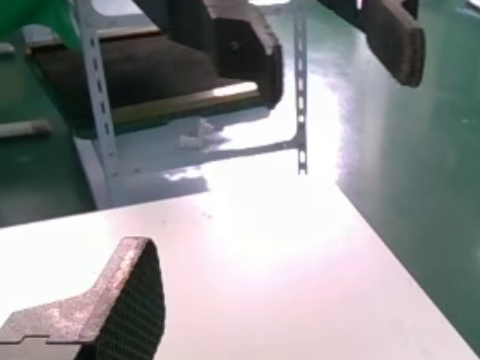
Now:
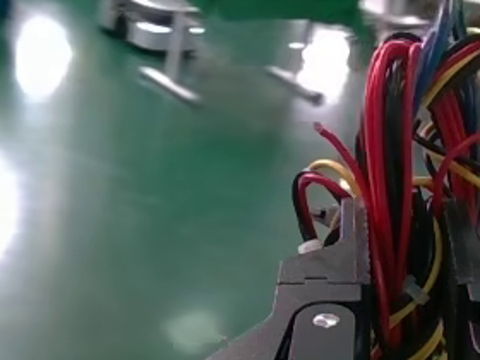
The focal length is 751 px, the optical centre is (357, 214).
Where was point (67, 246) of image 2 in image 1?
[415, 170]
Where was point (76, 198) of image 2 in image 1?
[417, 126]
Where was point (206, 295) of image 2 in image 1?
out of view
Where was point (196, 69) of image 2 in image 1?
out of view
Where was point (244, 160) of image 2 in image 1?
out of view
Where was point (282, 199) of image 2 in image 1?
out of view
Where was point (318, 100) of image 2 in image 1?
out of view
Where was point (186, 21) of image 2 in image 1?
out of view
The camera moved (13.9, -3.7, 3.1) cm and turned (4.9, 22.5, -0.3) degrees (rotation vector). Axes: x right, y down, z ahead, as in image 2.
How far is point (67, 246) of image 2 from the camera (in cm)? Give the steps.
In image 1: (415, 170)
Lens distortion: small
Corrected for the turn = (415, 170) rotated by (-4.9, -22.5, 0.3) degrees = (112, 234)
Disparity in x = 112 - 67 = 45 px
Pixels from centre = 112 - 357 = -245 px
Depth = (focal length * move right - pixels from centre * move ahead) / disparity = (751 * 13.9 - (-245) * 3.1) / 45 = (10438.9 - (-759.5)) / 45 = 11198.4 / 45 = 248.9 cm
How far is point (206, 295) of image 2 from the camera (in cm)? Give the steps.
In image 1: out of view, so can't triangulate
Depth by eye ≈ 238.8 cm
